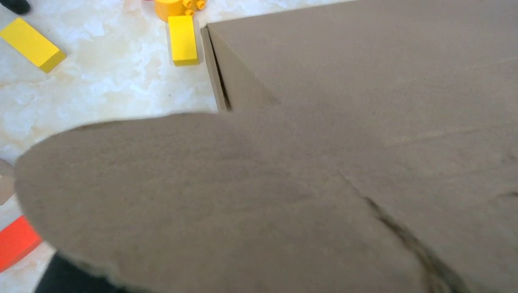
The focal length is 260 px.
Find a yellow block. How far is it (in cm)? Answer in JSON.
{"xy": [18, 33], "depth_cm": 24.5}
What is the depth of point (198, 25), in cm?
28.5
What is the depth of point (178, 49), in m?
0.265
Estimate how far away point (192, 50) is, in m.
0.267
